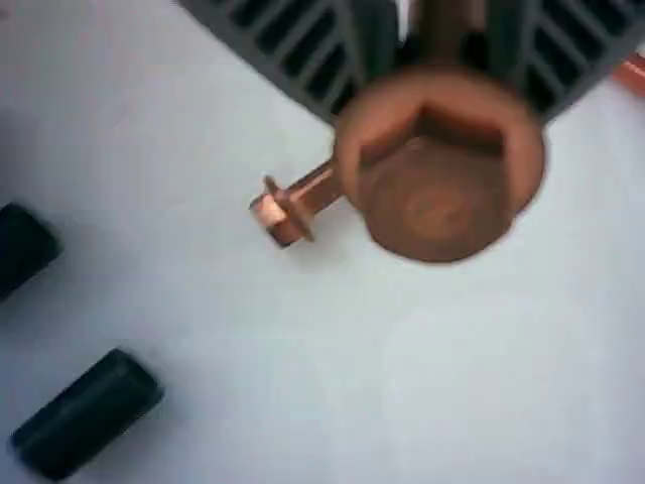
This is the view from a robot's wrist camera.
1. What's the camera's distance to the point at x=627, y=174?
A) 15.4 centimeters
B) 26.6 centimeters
B)
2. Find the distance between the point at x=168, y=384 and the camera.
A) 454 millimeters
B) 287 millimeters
B)
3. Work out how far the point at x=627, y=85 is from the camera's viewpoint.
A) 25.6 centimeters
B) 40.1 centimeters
A)
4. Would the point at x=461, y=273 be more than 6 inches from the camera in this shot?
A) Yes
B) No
A)
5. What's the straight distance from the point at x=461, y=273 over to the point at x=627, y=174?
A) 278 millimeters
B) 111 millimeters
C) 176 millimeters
B)
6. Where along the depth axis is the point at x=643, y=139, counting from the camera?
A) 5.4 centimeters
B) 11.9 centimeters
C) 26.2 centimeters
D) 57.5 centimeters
C)
